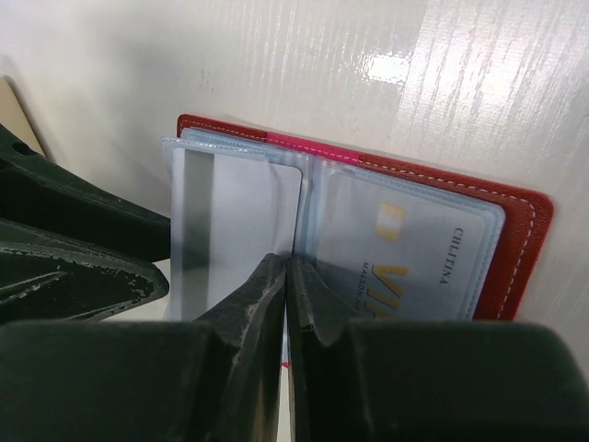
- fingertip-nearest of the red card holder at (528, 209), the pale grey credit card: the pale grey credit card
